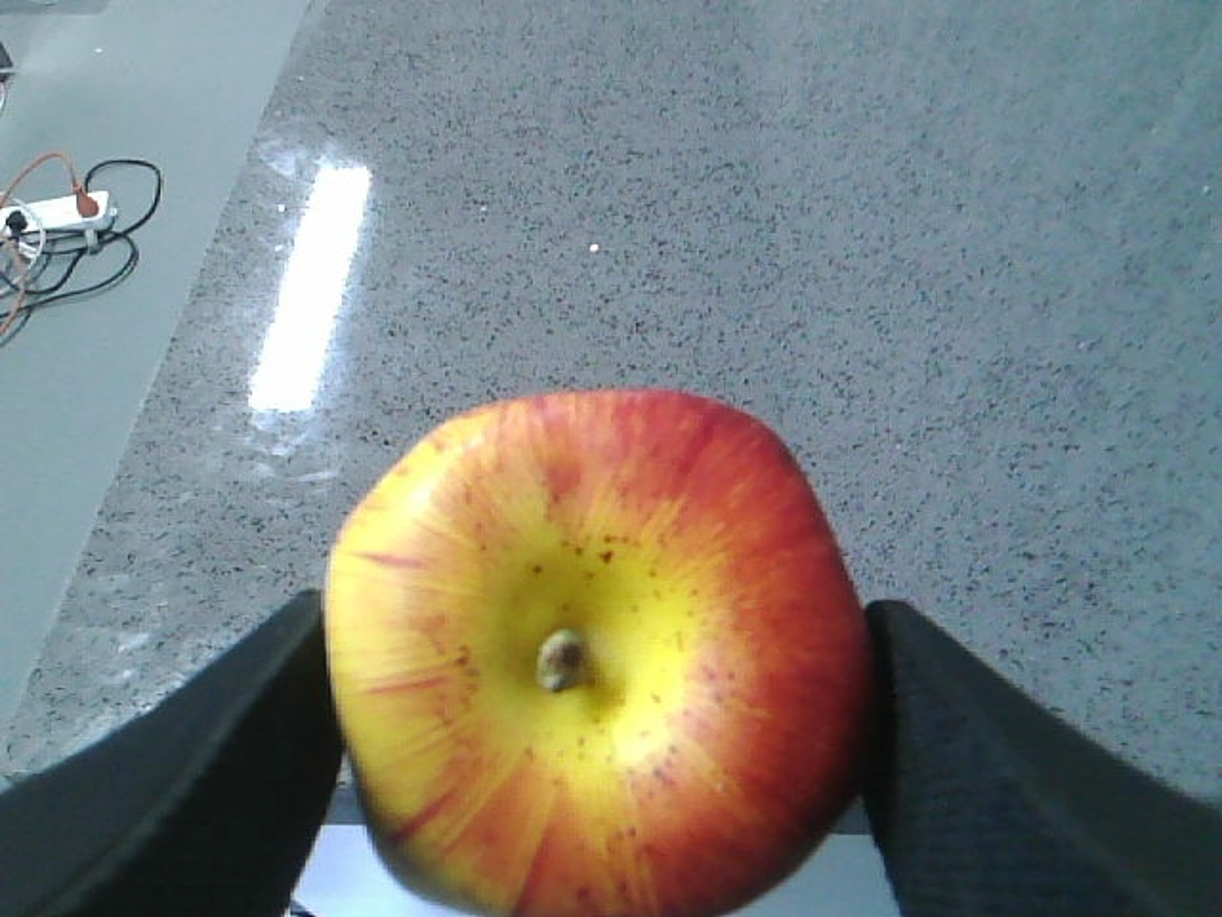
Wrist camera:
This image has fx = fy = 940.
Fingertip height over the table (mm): 180
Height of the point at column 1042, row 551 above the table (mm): 0
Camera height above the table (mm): 293
